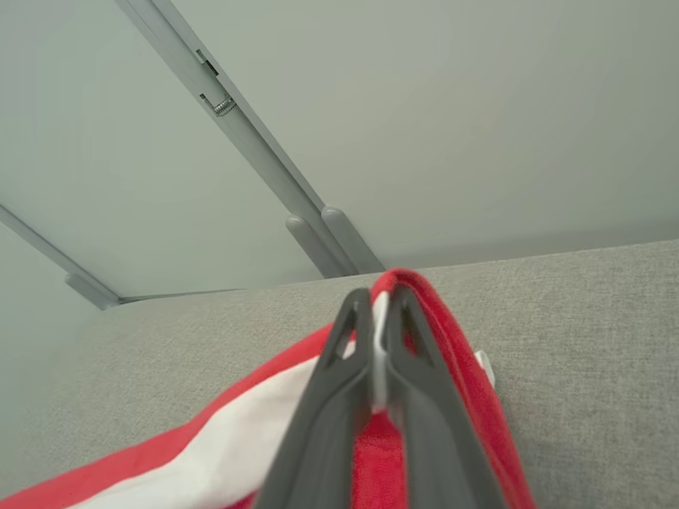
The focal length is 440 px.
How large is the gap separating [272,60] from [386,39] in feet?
0.42

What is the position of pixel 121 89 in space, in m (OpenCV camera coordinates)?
(-0.277, -0.211, 0.582)

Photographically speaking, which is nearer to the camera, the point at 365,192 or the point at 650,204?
the point at 650,204

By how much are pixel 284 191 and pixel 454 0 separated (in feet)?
1.08

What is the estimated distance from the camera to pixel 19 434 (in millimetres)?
353

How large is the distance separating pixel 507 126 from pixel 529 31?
93 mm

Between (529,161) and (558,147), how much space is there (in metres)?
0.03

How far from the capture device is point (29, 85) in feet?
2.12

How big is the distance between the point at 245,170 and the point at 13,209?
0.73 meters

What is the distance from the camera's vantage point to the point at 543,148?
0.44 m

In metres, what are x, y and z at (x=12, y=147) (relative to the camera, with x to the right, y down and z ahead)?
(-0.573, -0.189, 0.798)

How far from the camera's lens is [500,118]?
0.43m

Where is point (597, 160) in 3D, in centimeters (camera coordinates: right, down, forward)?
(25.0, -9.1, 41.6)

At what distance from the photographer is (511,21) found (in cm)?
36.6

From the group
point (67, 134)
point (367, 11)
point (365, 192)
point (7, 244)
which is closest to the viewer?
point (367, 11)

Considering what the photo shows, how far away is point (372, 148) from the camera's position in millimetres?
522

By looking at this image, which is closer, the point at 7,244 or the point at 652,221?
the point at 652,221

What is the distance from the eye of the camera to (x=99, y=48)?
540 mm

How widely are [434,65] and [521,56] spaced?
0.260 ft

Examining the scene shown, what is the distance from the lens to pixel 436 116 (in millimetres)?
462

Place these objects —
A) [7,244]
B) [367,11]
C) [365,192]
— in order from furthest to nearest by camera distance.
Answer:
[7,244] > [365,192] > [367,11]

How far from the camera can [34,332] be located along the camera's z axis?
108.8cm

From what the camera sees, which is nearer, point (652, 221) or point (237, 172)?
point (652, 221)
